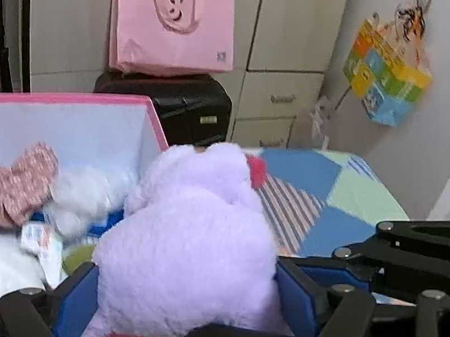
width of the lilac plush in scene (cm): 7
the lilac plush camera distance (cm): 14
